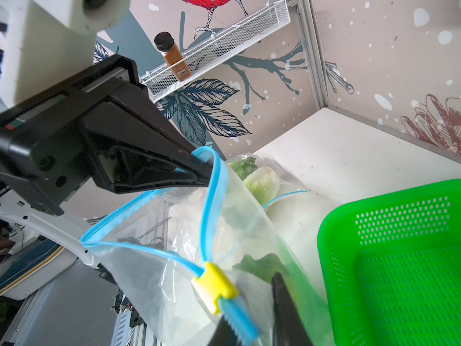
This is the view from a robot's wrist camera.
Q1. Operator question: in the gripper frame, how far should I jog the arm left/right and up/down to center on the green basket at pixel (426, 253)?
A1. Go 27.6 cm right and 16.7 cm down.

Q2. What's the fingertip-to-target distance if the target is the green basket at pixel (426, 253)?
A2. 36.5 cm in a straight line.

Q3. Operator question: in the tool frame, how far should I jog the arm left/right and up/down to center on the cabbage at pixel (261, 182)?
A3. It's 0.6 cm right and 15.2 cm down in the gripper's frame.

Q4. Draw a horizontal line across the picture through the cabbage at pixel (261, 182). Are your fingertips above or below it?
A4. The fingertips appear below the cabbage at pixel (261, 182) in the picture.

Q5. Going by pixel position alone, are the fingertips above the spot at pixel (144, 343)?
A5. Yes.

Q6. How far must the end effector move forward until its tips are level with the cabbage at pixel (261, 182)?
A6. The cabbage at pixel (261, 182): 36.2 cm.

